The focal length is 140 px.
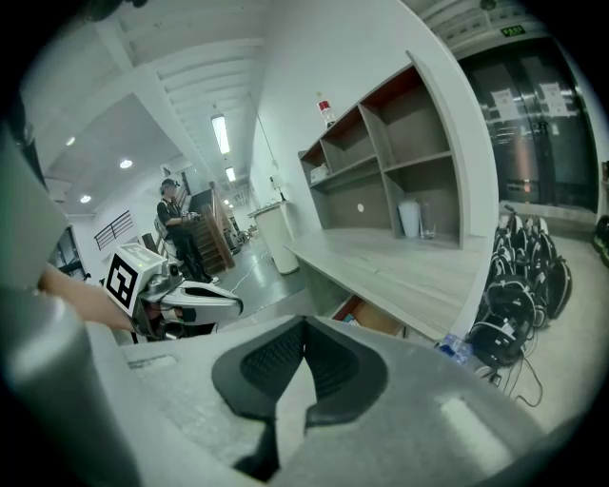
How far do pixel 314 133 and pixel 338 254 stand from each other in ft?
2.920

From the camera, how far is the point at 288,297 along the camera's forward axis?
118.1cm

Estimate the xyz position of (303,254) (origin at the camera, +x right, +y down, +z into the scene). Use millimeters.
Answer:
(-18, 51, 731)

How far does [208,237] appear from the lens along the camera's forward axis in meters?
2.605

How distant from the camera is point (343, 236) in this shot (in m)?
0.796

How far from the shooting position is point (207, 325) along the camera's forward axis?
168 millimetres

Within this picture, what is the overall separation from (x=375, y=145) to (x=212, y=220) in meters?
2.777

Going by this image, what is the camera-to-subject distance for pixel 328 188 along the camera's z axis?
101.7cm

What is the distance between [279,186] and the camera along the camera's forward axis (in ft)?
5.714

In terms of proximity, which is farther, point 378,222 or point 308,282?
point 308,282

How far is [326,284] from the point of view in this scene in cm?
116.7

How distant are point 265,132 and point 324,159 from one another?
1.478 m

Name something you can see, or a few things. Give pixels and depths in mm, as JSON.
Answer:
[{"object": "drawer", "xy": [372, 317], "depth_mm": 393}]

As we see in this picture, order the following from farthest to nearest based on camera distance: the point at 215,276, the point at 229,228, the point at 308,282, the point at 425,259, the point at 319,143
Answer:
the point at 229,228 > the point at 215,276 > the point at 308,282 > the point at 319,143 > the point at 425,259

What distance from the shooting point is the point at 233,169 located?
3669mm

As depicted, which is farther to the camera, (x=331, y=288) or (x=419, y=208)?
(x=331, y=288)

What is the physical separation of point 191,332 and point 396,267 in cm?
48.0

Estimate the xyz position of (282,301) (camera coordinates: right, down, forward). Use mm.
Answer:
(-206, 479, 1157)
